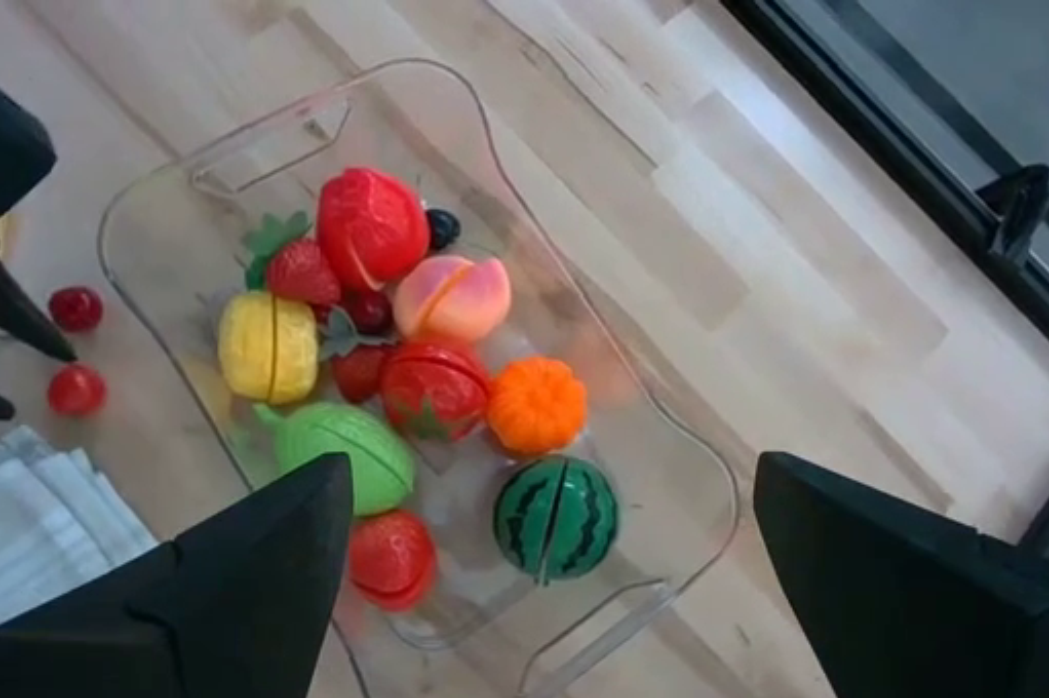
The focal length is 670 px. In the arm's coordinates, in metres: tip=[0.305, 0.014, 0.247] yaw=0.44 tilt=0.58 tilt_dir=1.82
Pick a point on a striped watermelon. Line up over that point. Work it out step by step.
Striped watermelon: pixel (557, 506)
Where the gripper would land: (471, 502)
Gap right in the picture ≈ 0.035 m
Gap up in the picture ≈ -0.002 m
Picture right, in the arm's axes = (cos(yaw), sin(yaw)) = (cos(0.44), sin(0.44)) = (0.905, 0.426)
Picture up, in the arm's axes = (-sin(yaw), cos(yaw)) = (-0.426, 0.905)
Move = gap right × picture right + gap up × picture up = 0.035 × (0.905, 0.426) + (-0.002) × (-0.426, 0.905) = (0.033, 0.013) m
Goal = tip + move = (0.305, 0.014) + (0.033, 0.013) = (0.338, 0.027) m
Distance to move = √(0.033² + 0.013²) = 0.035 m
Lined up before the move (within 0.02 m)? 0.035 ≥ 0.02, so no
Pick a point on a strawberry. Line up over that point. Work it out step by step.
Strawberry: pixel (300, 278)
Where the gripper would land: (471, 502)
Gap right in the picture ≈ -0.087 m
Gap up in the picture ≈ 0.104 m
Picture right, in the arm's axes = (cos(yaw), sin(yaw)) = (cos(0.44), sin(0.44)) = (0.905, 0.426)
Picture up, in the arm's axes = (-sin(yaw), cos(yaw)) = (-0.426, 0.905)
Move = gap right × picture right + gap up × picture up = -0.087 × (0.905, 0.426) + 0.104 × (-0.426, 0.905) = (-0.123, 0.057) m
Goal = tip + move = (0.305, 0.014) + (-0.123, 0.057) = (0.182, 0.071) m
Distance to move = √((-0.123)² + 0.057²) = 0.136 m
Lined up before the move (within 0.02 m)? 0.136 ≥ 0.02, so no
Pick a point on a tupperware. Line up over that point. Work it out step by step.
Tupperware: pixel (464, 660)
Where the gripper would land: (471, 502)
Gap right in the picture ≈ -0.002 m
Gap up in the picture ≈ -0.080 m
Picture right, in the arm's axes = (cos(yaw), sin(yaw)) = (cos(0.44), sin(0.44)) = (0.905, 0.426)
Picture up, in the arm's axes = (-sin(yaw), cos(yaw)) = (-0.426, 0.905)
Move = gap right × picture right + gap up × picture up = -0.002 × (0.905, 0.426) + (-0.080) × (-0.426, 0.905) = (0.032, -0.073) m
Goal = tip + move = (0.305, 0.014) + (0.032, -0.073) = (0.337, -0.059) m
Distance to move = √(0.032² + (-0.073)²) = 0.080 m
Lined up before the move (within 0.02 m)? 0.080 ≥ 0.02, so no
